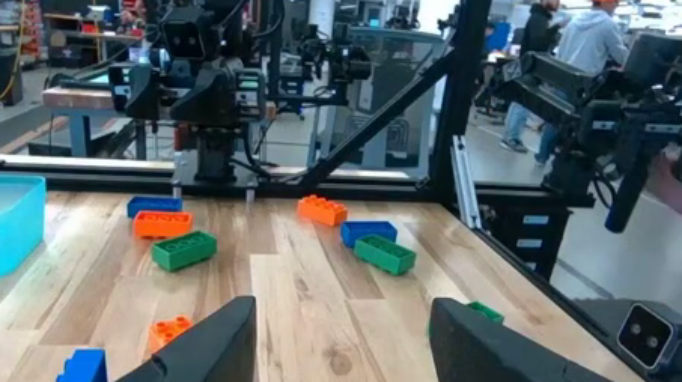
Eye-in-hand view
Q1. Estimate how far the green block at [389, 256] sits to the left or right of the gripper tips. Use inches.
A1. 3.1 inches right

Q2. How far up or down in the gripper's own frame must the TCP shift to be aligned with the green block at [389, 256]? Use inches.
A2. 5.9 inches down

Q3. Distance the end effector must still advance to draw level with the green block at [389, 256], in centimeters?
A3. roughly 40.6 centimeters

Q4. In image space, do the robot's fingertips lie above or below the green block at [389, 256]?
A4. below

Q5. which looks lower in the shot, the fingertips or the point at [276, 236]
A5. the fingertips

